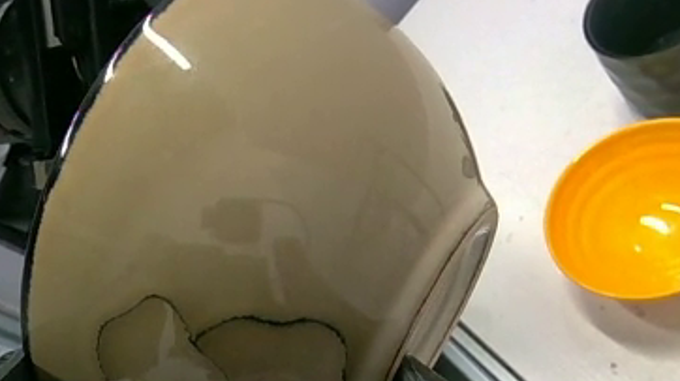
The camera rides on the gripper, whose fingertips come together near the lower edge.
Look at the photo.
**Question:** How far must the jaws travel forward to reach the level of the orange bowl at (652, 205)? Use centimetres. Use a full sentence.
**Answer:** The orange bowl at (652, 205) lies ahead of the gripper tips, along the gripper axis, by 27 centimetres.

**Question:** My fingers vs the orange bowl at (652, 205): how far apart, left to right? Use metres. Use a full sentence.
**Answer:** Taken left-right from the claw, the orange bowl at (652, 205) is located 0.28 metres right.

